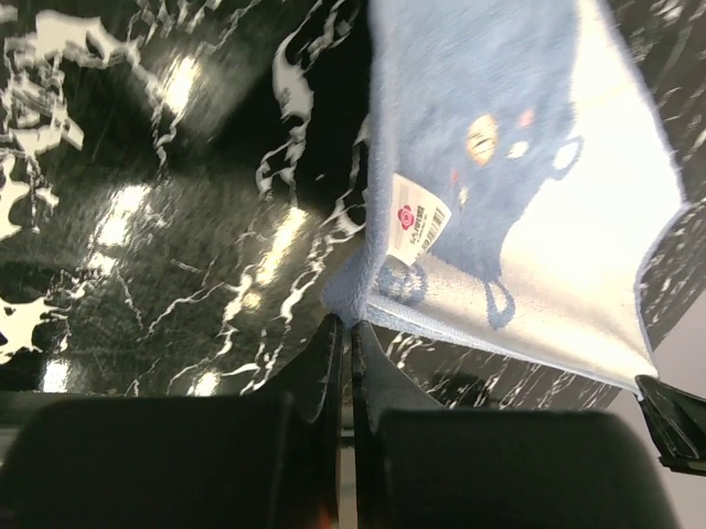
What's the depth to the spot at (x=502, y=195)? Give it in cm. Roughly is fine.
29 cm.
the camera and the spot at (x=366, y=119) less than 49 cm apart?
Yes.
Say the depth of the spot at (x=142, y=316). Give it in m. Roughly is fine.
0.20 m.
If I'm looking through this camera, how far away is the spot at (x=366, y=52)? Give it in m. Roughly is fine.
0.20 m.
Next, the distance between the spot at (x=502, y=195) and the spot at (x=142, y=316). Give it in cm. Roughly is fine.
23 cm.
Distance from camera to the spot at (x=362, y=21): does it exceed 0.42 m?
No.
